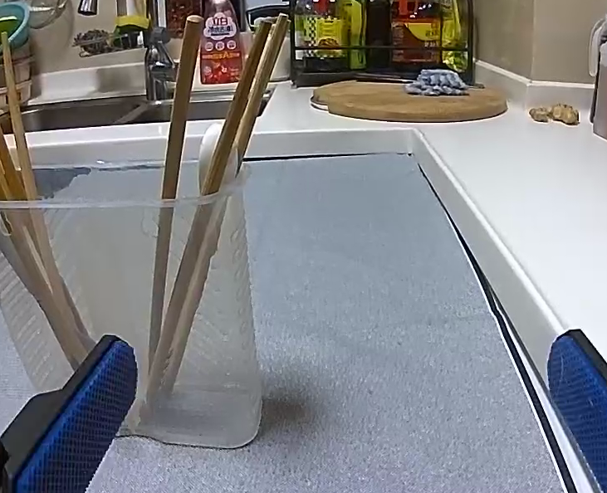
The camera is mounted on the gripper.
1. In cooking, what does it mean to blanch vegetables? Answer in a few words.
Boil briefly, then cool quickly
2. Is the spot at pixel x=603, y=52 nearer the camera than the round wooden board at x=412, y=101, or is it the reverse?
spot at pixel x=603, y=52
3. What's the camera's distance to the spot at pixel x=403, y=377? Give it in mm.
317
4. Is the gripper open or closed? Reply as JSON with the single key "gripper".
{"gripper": "open"}
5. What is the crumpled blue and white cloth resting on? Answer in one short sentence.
It is resting on a round wooden board.
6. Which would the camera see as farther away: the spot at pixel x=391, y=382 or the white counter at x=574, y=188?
white counter at x=574, y=188
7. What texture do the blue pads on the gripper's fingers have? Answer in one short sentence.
The blue pads have a fine, grid-like texture.
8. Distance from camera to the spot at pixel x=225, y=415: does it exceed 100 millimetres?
Yes
